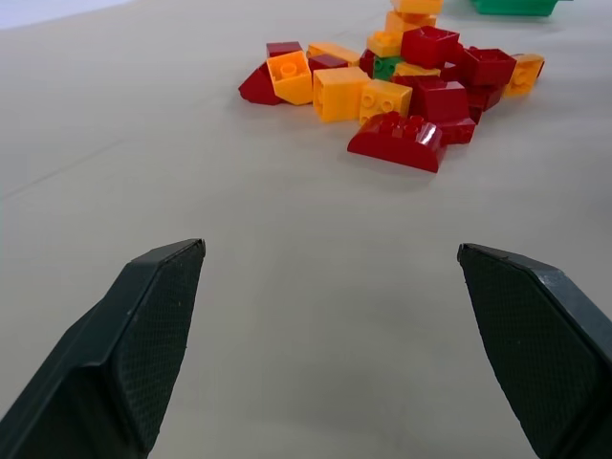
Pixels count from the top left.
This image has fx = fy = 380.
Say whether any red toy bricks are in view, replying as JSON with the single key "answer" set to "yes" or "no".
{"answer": "yes"}
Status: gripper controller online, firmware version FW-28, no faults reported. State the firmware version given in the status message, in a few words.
Firmware version FW-28
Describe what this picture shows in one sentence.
A gripper's two dark fingers are open over a pale surface, with a pile of red, orange and green toy bricks beyond them and part of a green object at the top edge.
What is the distance between the camera and the green block @ <387, 67>? Measure in centimeters.
30.3cm
What's the distance to point <270, 118> from the camera position? Measure in centimeters.
28.7cm
Does point <114, 305> lie beyond 3cm of the camera? Answer yes or no.
yes
I want to know how far point <530, 310> is from the camera. Measure in centimeters.
7.1cm
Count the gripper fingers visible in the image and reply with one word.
Two
